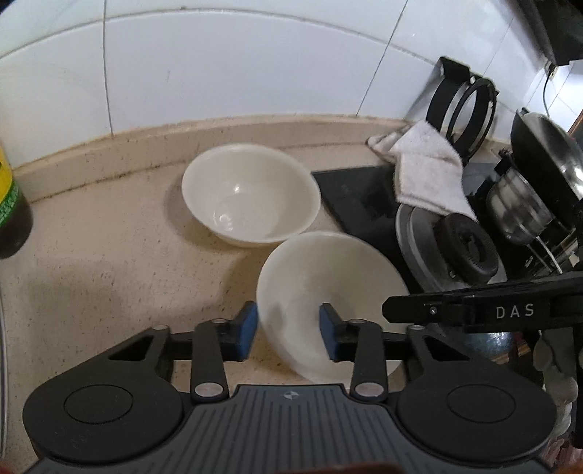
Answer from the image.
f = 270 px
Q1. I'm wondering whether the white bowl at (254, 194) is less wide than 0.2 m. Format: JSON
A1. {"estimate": true}

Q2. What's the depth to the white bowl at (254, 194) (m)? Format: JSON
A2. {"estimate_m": 0.271}

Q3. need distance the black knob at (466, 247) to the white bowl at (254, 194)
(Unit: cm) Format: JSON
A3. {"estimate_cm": 25.0}

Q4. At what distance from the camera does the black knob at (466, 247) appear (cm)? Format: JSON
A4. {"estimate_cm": 27.0}

